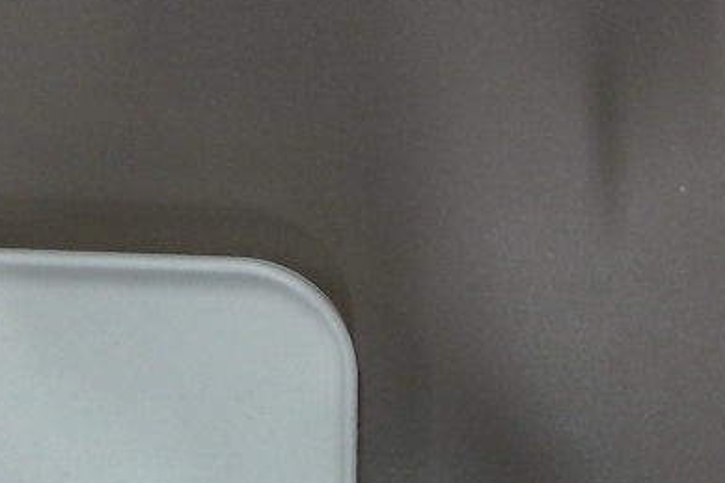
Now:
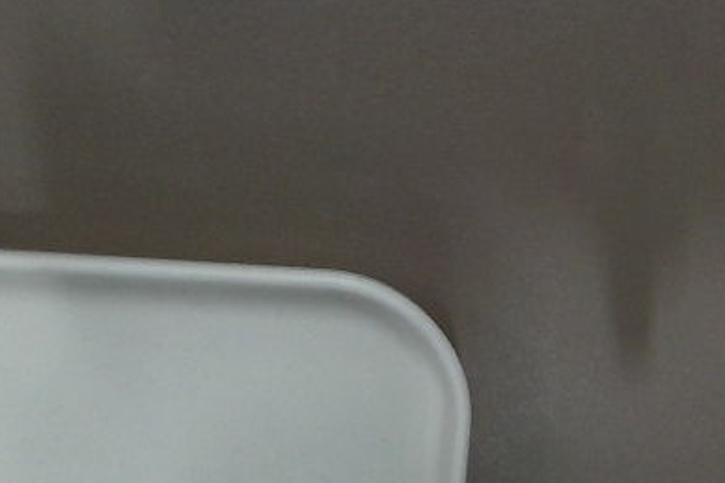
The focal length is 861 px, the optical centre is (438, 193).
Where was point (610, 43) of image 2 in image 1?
[463, 63]
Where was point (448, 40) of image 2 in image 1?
[332, 65]
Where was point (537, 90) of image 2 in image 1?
[407, 103]
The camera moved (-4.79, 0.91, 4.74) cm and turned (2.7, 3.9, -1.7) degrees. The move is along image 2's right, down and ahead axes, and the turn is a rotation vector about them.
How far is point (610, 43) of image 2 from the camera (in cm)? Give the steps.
Same point in image 1: (463, 63)
Lens distortion: small
With the camera's turn undone = (463, 63) rotated by (-2.7, -3.9, 1.7) degrees = (408, 104)
Disparity in x = 408 − 610 = -202 px
Pixels from centre = 408 − 438 = -30 px
Depth = (focal length × move right − pixels from centre × move ahead) / disparity = (861 × (-4.79) − (-30) × 4.74) / (-202) = (-4124.19 − (-142.2)) / (-202) = -3981.99 / (-202) = 19.7 cm
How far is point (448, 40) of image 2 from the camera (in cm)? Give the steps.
Same point in image 1: (332, 65)
Lens distortion: small
With the camera's turn undone = (332, 65) rotated by (-2.7, -3.9, 1.7) degrees = (276, 101)
Disparity in x = 276 − 448 = -172 px
Pixels from centre = 276 − 438 = -162 px
Depth = (focal length × move right − pixels from centre × move ahead) / disparity = (861 × (-4.79) − (-162) × 4.74) / (-172) = (-4124.19 − (-767.88)) / (-172) = -3356.31 / (-172) = 19.5 cm
